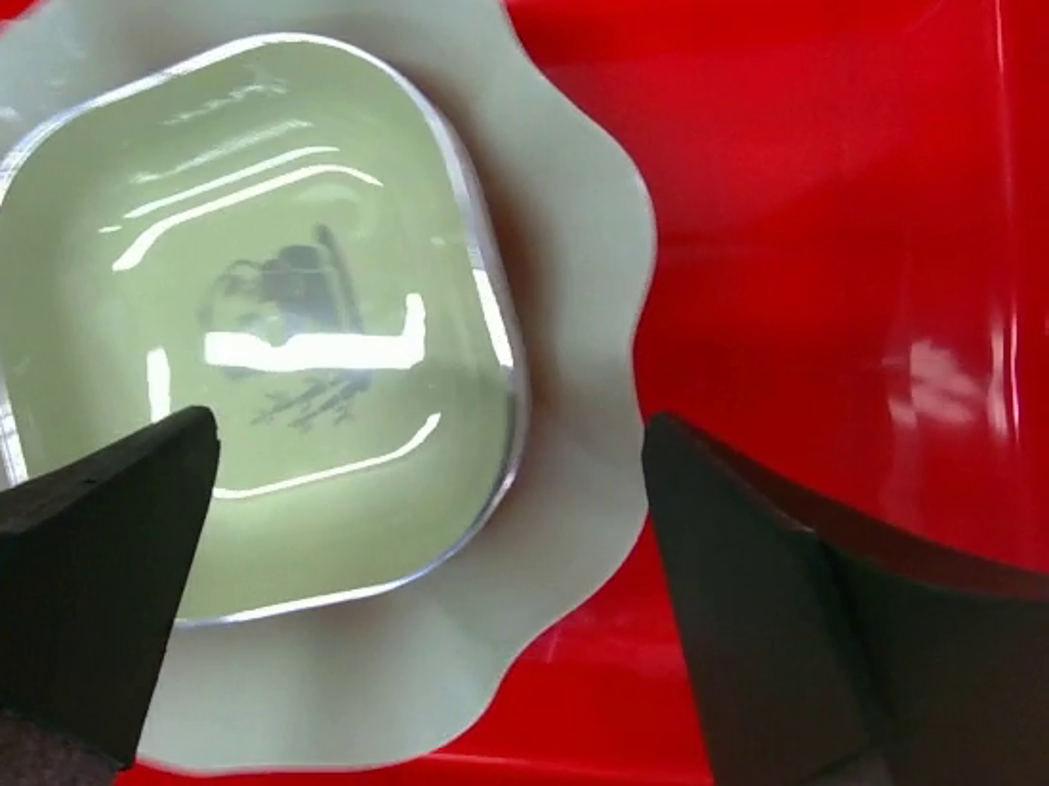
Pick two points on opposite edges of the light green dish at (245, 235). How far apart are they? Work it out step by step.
True span ~ 14.8 cm
Edge pixels: (178, 66), (312, 603)
Span in pixels = sqrt((312 - 178)**2 + (603 - 66)**2) = 553 px
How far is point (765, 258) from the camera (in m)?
0.230
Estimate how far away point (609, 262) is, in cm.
17.9
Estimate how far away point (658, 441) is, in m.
0.140
